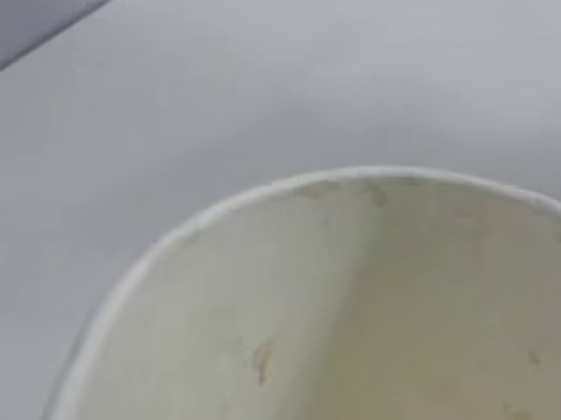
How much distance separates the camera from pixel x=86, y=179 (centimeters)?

approximately 33.8cm

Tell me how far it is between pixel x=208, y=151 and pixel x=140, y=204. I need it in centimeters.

approximately 3.3cm

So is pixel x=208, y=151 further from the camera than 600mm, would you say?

no

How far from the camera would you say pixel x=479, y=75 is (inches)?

approximately 14.2in

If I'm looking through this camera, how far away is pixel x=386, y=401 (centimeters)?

approximately 14.6cm

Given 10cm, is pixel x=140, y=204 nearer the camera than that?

no

